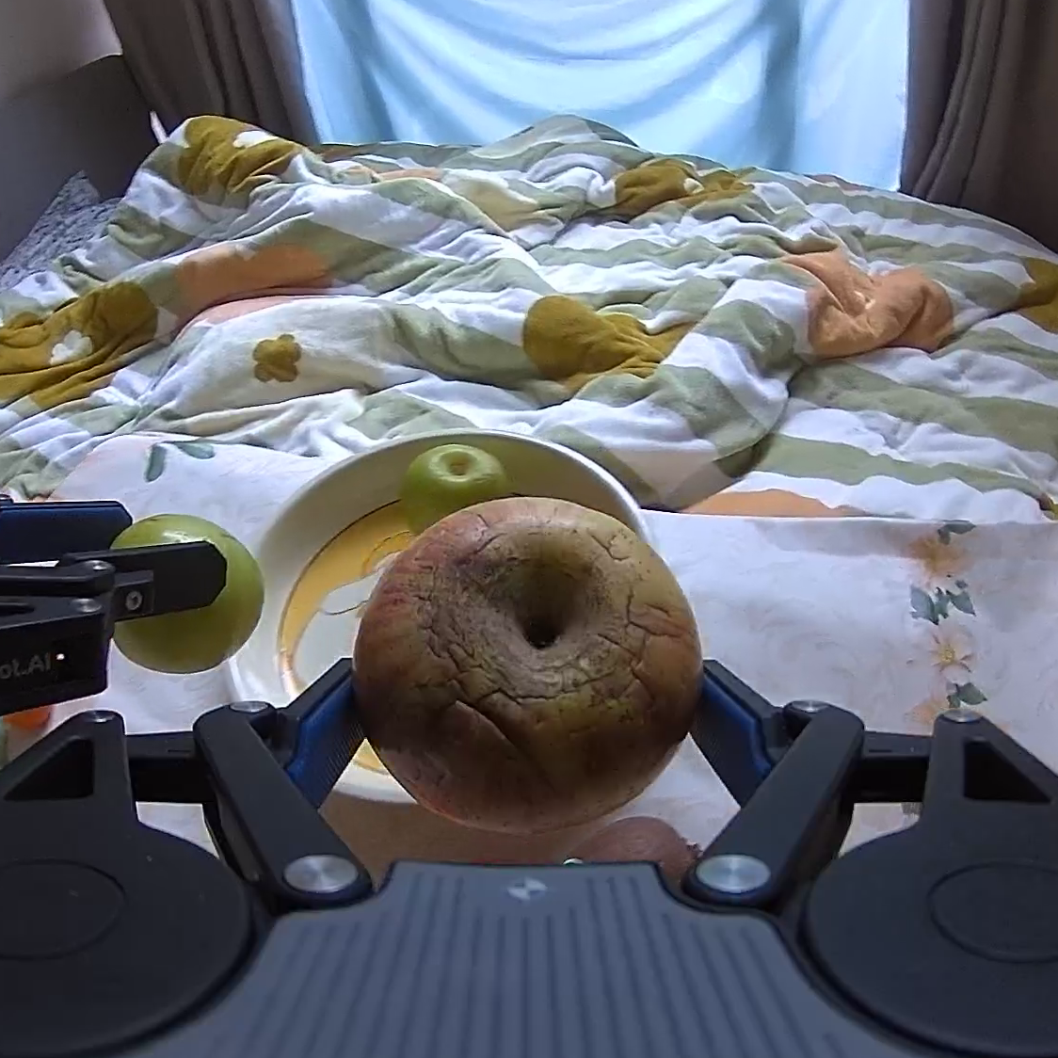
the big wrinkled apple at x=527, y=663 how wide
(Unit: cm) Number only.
5.6
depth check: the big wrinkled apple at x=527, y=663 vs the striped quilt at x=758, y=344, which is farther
striped quilt
